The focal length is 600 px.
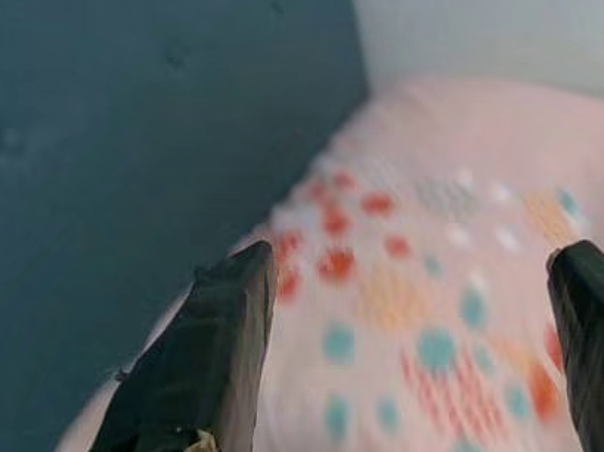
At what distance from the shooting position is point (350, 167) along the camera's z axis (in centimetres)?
61.4

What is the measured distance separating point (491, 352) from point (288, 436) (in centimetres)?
15.0

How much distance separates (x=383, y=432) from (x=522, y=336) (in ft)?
0.41

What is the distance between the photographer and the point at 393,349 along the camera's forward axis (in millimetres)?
422

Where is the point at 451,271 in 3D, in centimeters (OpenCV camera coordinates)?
(11.6, 3.5, 46.6)

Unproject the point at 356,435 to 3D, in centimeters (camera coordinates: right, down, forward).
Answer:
(3.6, 13.5, 39.9)

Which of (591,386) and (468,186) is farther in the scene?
(468,186)

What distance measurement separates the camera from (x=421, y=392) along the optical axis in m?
0.40

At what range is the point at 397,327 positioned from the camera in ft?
1.42

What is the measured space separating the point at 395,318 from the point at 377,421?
0.07 m

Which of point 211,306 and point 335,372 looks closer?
point 211,306

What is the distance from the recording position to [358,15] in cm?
103.0

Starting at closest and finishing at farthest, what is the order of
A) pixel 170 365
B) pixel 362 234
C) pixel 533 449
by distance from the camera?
pixel 170 365, pixel 533 449, pixel 362 234

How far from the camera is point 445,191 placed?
546mm

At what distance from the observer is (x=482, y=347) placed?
418 millimetres

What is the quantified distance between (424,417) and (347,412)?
5.1cm

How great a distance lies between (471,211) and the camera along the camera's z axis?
0.52 metres

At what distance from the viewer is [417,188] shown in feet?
1.82

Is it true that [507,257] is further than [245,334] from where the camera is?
Yes

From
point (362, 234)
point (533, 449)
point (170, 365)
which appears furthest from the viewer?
point (362, 234)

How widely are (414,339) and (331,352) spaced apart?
0.194 feet

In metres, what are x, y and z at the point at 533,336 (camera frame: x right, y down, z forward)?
(0.171, 0.081, 0.437)

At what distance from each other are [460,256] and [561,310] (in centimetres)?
38.7
